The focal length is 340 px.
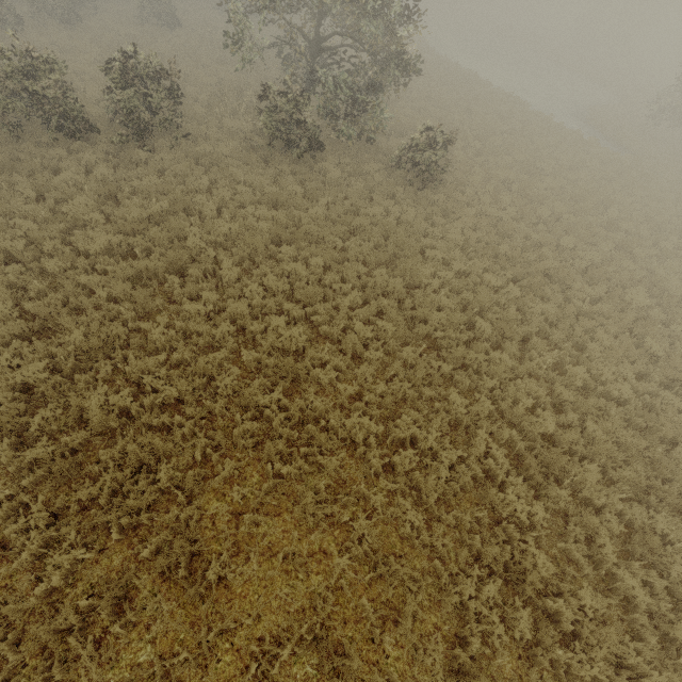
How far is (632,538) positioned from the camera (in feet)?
22.6

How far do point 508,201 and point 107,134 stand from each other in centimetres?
1700

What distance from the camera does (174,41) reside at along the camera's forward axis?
22.1 metres

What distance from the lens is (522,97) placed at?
104ft

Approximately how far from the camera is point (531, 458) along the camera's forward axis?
7102 millimetres

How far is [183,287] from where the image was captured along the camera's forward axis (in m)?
9.26

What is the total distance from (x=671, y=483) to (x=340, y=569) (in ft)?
25.7

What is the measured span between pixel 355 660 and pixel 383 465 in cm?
310

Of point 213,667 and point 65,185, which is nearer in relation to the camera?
point 213,667

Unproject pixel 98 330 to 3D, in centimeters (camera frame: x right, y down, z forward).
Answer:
(-543, -23, 764)

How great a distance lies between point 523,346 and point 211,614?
32.0 ft

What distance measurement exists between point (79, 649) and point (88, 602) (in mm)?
651

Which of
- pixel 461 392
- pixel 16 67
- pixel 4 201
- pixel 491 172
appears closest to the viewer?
pixel 461 392

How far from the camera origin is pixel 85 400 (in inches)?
257

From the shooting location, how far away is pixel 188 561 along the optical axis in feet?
18.0

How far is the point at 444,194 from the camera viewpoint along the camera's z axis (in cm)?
1480

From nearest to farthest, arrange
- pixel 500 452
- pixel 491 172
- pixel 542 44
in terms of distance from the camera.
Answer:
1. pixel 500 452
2. pixel 491 172
3. pixel 542 44

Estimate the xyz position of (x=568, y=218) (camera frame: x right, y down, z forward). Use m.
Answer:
(10.26, -5.50, 15.38)

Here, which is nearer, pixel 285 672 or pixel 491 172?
pixel 285 672

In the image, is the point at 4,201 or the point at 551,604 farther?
the point at 4,201
